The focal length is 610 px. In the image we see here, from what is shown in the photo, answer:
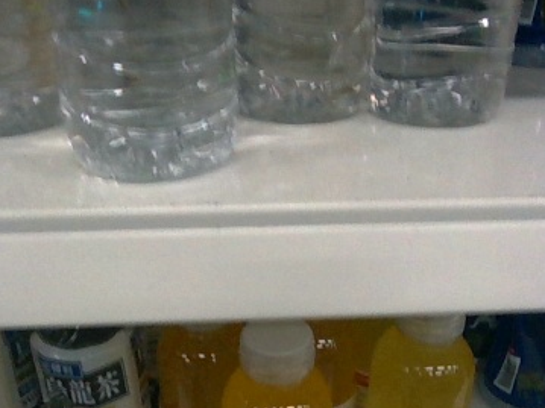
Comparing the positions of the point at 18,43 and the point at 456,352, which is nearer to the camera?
the point at 18,43

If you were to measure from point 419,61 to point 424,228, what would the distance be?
0.10 m

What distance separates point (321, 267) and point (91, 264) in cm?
7.0

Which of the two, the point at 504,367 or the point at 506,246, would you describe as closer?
the point at 506,246

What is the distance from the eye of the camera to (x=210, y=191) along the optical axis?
203 mm

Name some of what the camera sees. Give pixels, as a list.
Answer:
- water bottles [141, 62]

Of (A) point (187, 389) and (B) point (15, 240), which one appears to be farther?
(A) point (187, 389)

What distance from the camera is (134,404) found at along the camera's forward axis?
0.35 meters

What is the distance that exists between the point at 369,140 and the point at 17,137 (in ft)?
0.49

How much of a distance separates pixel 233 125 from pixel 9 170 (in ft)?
0.28

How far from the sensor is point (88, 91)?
204 mm

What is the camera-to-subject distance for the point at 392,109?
10.86 inches

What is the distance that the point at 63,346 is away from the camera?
0.32 m

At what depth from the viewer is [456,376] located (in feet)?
1.14

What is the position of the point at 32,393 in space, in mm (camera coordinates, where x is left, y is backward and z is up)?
(156, -376, -123)

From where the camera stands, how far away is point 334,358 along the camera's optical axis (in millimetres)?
368

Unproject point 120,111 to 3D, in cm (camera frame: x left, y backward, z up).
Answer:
(5.1, -20.4, 3.0)

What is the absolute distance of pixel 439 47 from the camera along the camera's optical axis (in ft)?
0.84
